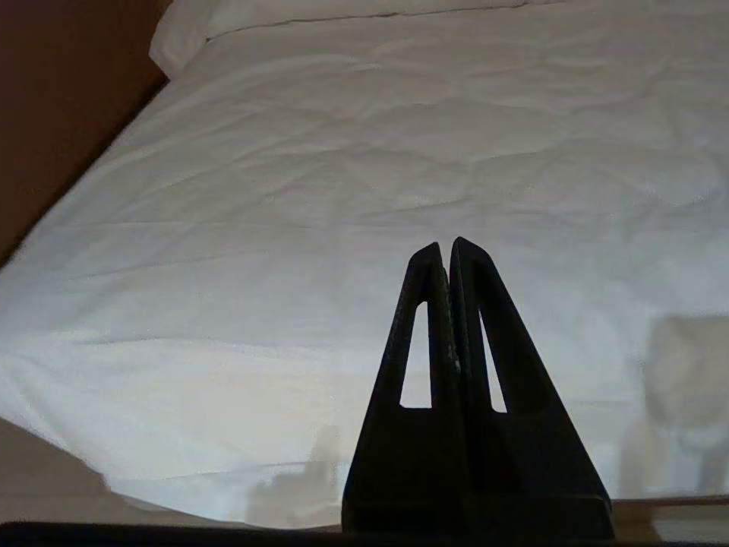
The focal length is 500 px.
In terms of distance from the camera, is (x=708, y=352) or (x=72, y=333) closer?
(x=708, y=352)

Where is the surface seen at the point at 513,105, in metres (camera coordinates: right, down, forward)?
(0.220, -0.247, 0.712)

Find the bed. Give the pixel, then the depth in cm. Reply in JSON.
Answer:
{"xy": [372, 152], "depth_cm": 63.8}

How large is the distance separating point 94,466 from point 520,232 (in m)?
0.553

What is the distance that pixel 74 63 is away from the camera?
1767mm

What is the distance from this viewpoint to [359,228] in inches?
20.56

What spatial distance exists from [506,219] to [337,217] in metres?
0.179

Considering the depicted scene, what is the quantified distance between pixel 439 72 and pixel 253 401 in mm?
624

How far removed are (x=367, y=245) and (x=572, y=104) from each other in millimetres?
419

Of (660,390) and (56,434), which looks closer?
(660,390)

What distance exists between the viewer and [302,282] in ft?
1.575

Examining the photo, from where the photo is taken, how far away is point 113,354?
469 mm

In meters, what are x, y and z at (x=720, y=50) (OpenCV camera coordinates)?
(0.625, -0.393, 0.818)

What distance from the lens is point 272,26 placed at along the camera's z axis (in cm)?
104.7

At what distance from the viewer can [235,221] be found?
551 millimetres

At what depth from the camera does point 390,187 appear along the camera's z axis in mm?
573

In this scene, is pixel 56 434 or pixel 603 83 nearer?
pixel 56 434

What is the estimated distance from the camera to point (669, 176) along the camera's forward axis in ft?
1.768
